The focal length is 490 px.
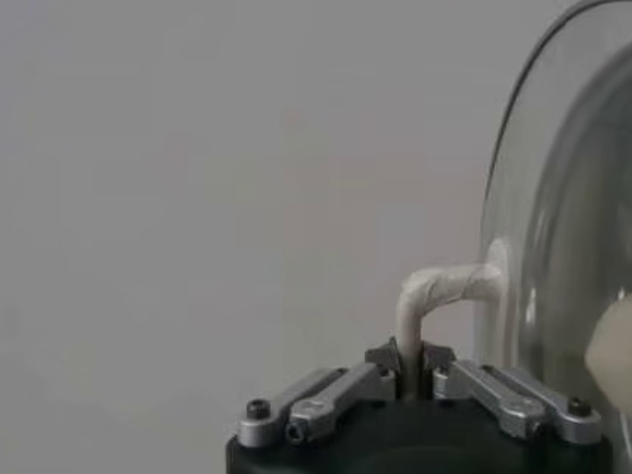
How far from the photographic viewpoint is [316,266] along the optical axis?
0.52m

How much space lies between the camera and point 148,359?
525 millimetres

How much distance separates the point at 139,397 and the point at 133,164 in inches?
9.45

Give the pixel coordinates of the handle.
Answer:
[443, 287]

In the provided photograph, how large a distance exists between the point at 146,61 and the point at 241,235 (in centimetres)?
20.3

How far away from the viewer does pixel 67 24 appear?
0.53m

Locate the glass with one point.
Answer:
(569,217)

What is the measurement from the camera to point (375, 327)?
512 mm

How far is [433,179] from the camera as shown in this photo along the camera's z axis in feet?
1.66

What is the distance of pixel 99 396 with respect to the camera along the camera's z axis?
52.6 centimetres

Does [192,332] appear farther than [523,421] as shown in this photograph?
Yes

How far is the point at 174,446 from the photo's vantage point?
525mm

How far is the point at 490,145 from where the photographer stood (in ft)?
1.65

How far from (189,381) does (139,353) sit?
59 millimetres

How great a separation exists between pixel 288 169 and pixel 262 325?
16.6cm

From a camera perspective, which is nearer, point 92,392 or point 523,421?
point 523,421

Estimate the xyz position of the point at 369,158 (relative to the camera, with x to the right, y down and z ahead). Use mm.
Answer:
(58, -83, 512)

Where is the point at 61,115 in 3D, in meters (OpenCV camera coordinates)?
(-0.255, -0.122, 0.526)
